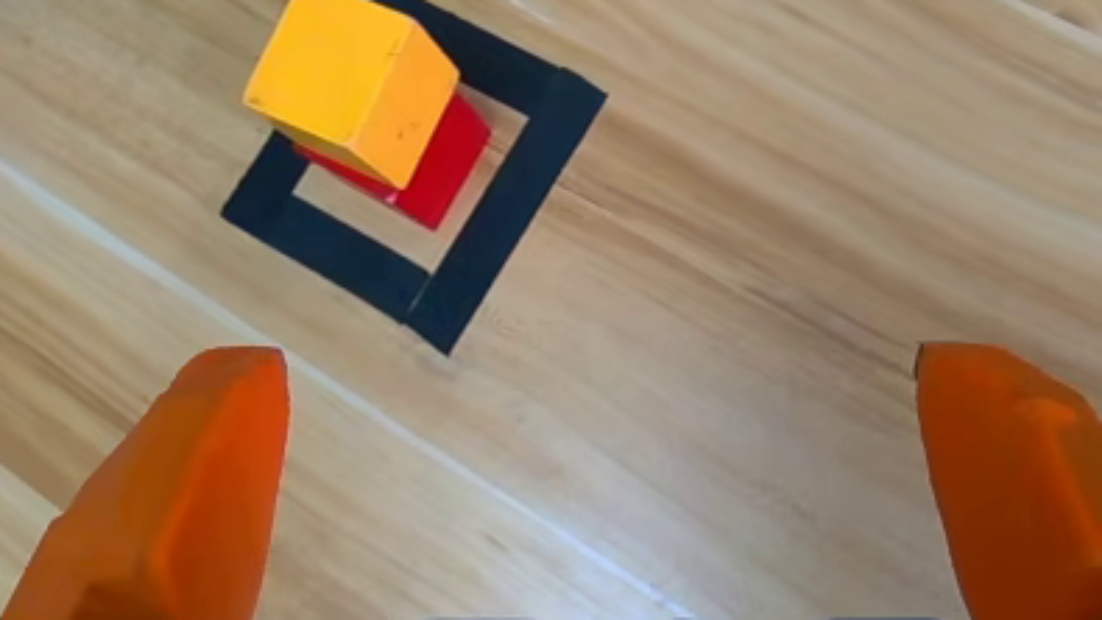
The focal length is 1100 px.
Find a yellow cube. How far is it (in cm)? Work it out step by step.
Position in the image: (352, 76)
Edges: (271, 39), (435, 121)
Apparent size = √((435 − 271)² + (121 − 39)²) = 183 px
Actual size ≈ 5.1 cm
Distance = focal length × actual size / apparent size = 1100 × 5.1 / 183 = 30.7 cm
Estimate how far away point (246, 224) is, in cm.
38.7
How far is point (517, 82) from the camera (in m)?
0.374
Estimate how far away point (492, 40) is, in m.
0.378
